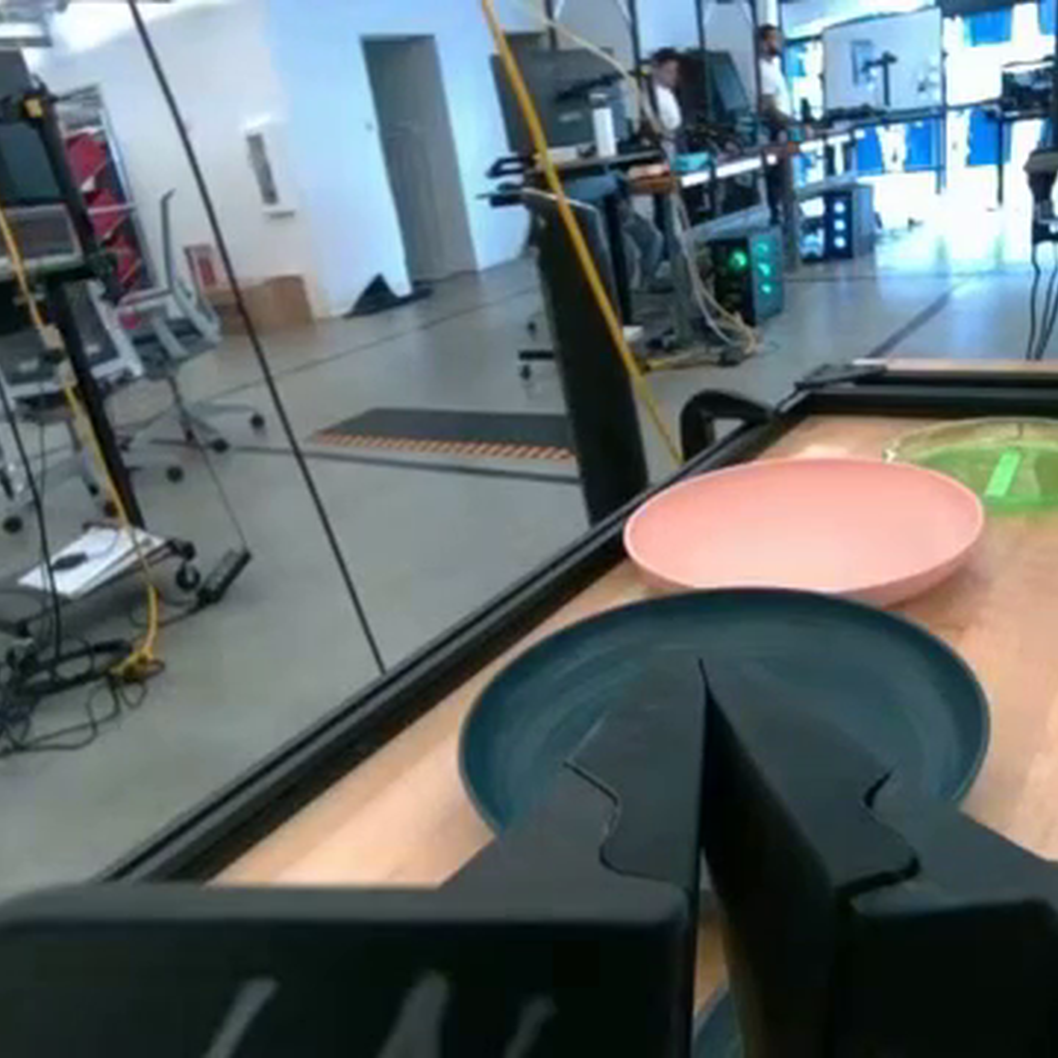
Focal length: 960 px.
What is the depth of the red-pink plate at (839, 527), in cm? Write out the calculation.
Actual size ≈ 19.2 cm
Edge pixels: (634, 515), (977, 539)
Size in pixels = √((977 − 634)² + (539 − 515)²) = 344 px
Distance from the camera = focal length × actual size ÷ size in pixels = 960 × 19.2 ÷ 344 = 53.6 cm
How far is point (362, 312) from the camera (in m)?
6.444
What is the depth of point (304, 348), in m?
5.825
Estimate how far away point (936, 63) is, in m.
4.851
